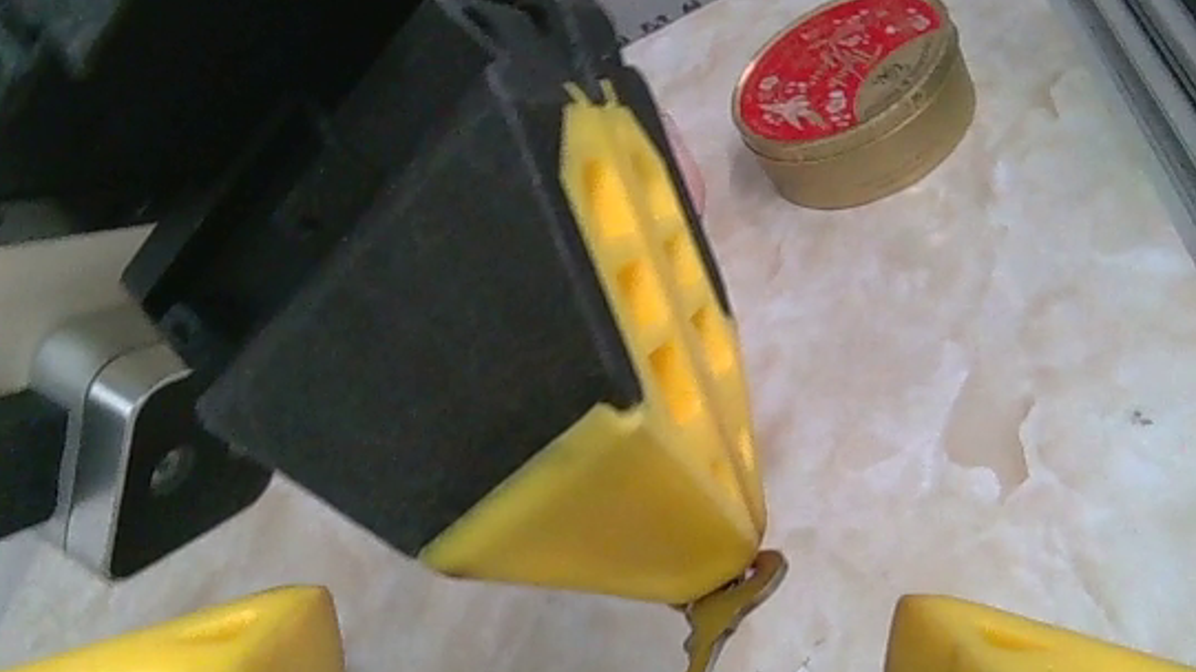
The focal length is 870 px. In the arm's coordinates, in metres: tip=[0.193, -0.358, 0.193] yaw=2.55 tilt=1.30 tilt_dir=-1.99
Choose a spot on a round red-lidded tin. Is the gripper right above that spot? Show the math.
Round red-lidded tin: pixel (854, 100)
Going straight down, the gripper lands: below the image
Gap right in the image ≈ 0.033 m
Gap up in the image ≈ 0.270 m
Image right, in the arm's axes = (cos(yaw), sin(yaw)) = (cos(2.55), sin(2.55)) = (-0.830, 0.558)
Image up, in the arm's axes = (-sin(yaw), cos(yaw)) = (-0.558, -0.830)
Move = gap right × image right + gap up × image up = 0.033 × (-0.830, 0.558) + 0.270 × (-0.558, -0.830) = (-0.178, -0.206) m
Target = tip + move = (0.193, -0.358) + (-0.178, -0.206) = (0.015, -0.564) m
Distance to move = √((-0.178)² + (-0.206)²) = 0.272 m
Lined up (within 0.02 m)? 0.272 ≥ 0.02, so no
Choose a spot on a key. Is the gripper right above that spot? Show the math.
Key: pixel (712, 615)
Going straight down, the gripper lands: below the image
Gap right in the image ≈ 0.001 m
Gap up in the image ≈ 0.011 m
Image right, in the arm's axes = (cos(yaw), sin(yaw)) = (cos(2.55), sin(2.55)) = (-0.830, 0.558)
Image up, in the arm's axes = (-sin(yaw), cos(yaw)) = (-0.558, -0.830)
Move = gap right × image right + gap up × image up = 0.001 × (-0.830, 0.558) + 0.011 × (-0.558, -0.830) = (-0.007, -0.009) m
Target = tip + move = (0.193, -0.358) + (-0.007, -0.009) = (0.186, -0.367) m
Distance to move = √((-0.007)² + (-0.009)²) = 0.011 m
Lined up (within 0.02 m)? 0.011 < 0.02, so yes
